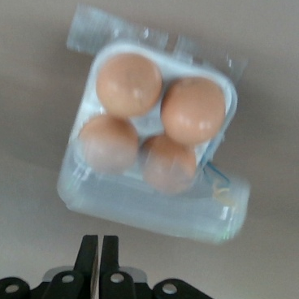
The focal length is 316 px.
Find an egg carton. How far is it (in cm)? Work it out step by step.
Pixel: (140, 214)
Endpoints: (138, 227), (173, 36)
Size in pixels = sqrt((173 - 138)^2 + (227 - 36)^2) = 194 px
Real size: about 16.4 cm
Depth = focal length * real size / size in pixels = 316 * 16.4 / 194 = 26.7 cm
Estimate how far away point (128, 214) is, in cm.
27.3
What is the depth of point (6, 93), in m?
0.248
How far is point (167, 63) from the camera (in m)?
0.216
